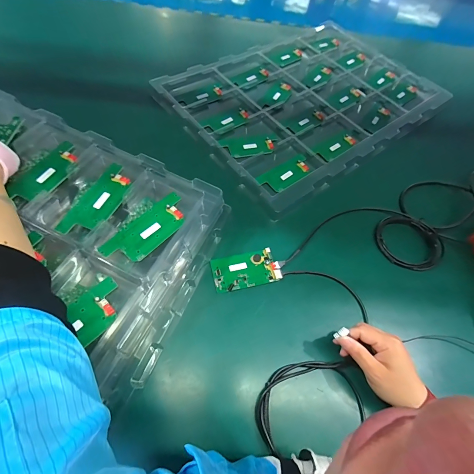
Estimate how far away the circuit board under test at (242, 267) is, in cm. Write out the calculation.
Opposite edges: (213, 278), (279, 264)
Physical span ≈ 11.5 cm
Span in the image = √((279 − 213)² + (278 − 264)²) = 67 px
Focal length ≈ 270 px
Distance = focal length × physical span ÷ span in the image = 270 × 11.5 ÷ 67 = 46.3 cm
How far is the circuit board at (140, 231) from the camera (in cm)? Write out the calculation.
Opposite edges: (105, 257), (179, 196)
Physical span ≈ 14.1 cm
Span in the image = √((179 − 105)² + (257 − 196)²) = 96 px
Distance = focal length × physical span ÷ span in the image = 270 × 14.1 ÷ 96 = 39.7 cm
